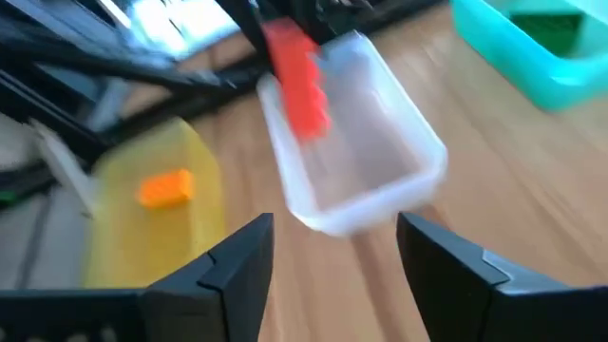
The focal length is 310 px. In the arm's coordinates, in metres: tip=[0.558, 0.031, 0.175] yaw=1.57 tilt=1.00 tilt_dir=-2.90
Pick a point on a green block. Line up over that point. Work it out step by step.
Green block: pixel (551, 29)
Going straight down, the gripper lands at: (400, 311)
Gap right in the picture ~ 0.199 m
Gap up in the picture ~ 0.257 m
Picture right, in the arm's axes = (cos(yaw), sin(yaw)) = (cos(1.57), sin(1.57)) = (0.001, 1.000)
Picture up, in the arm's axes = (-sin(yaw), cos(yaw)) = (-1.000, 0.001)
Move = gap right * picture right + gap up * picture up = 0.199 * (0.001, 1.000) + 0.257 * (-1.000, 0.001) = (-0.257, 0.199) m
New position = tip + move = (0.558, 0.031) + (-0.257, 0.199) = (0.301, 0.230) m
Distance to move = sqrt((-0.257)**2 + 0.199**2) = 0.325 m
Lined up already (within 0.02 m)? 0.325 >= 0.02, so no
